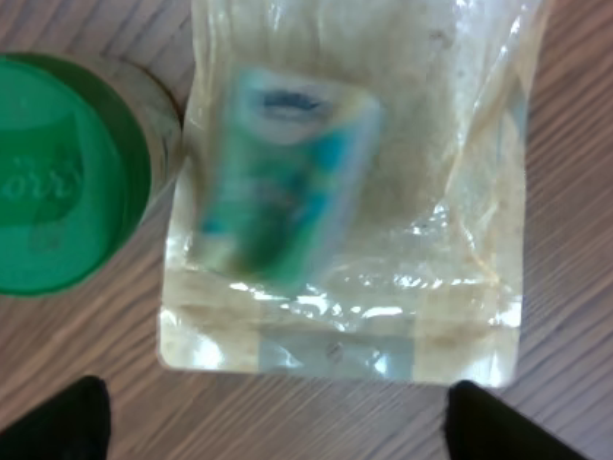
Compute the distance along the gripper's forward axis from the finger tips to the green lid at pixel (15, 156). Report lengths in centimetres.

4.6 cm

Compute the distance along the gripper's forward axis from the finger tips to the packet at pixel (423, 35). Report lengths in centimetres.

11.0 cm

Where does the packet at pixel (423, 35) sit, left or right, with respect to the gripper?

right

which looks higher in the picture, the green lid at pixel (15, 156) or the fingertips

the green lid at pixel (15, 156)

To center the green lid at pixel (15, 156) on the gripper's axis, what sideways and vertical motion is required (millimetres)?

69 mm to the left, 37 mm up

